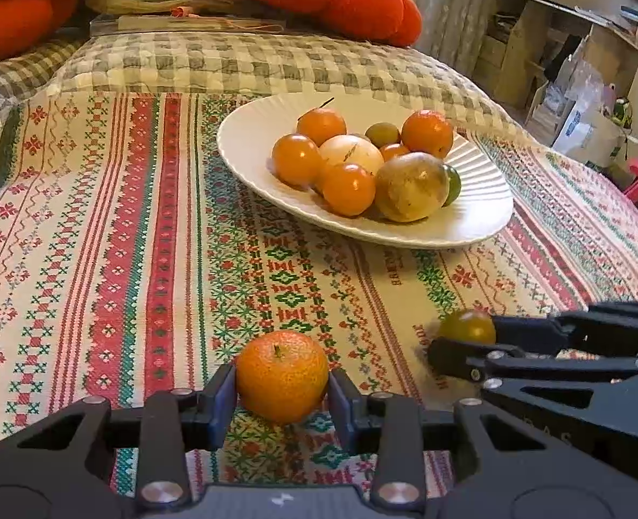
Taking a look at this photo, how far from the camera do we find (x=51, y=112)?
0.906ft

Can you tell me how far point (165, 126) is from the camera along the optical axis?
1.047 feet

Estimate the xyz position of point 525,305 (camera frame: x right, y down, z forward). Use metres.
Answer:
(0.140, 0.029, 0.244)

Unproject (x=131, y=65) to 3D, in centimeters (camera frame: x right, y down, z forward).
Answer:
(-16.6, -18.1, 30.6)

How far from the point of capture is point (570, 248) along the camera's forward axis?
0.322 meters

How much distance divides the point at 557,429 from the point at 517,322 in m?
0.092

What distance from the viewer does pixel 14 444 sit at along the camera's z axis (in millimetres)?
57

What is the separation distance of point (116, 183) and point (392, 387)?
0.792 feet

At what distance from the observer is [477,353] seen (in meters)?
0.159

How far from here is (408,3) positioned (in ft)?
1.632

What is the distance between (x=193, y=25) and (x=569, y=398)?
0.526 m

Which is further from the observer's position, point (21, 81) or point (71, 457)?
point (21, 81)

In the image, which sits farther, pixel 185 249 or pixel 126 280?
pixel 185 249

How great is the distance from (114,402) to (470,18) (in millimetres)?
2459

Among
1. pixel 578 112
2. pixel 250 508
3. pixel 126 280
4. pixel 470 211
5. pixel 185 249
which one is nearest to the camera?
pixel 250 508

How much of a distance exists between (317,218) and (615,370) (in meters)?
0.149

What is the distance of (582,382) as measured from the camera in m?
0.103

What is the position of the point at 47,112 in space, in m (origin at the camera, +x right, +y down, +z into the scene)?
(-0.234, -0.134, 0.276)

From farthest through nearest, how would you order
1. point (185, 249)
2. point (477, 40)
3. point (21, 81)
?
point (477, 40)
point (21, 81)
point (185, 249)

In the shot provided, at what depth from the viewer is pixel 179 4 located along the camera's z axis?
46.4cm

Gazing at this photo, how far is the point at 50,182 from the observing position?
261mm

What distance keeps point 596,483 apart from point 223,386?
4.20 inches

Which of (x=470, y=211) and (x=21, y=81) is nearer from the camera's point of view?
(x=470, y=211)
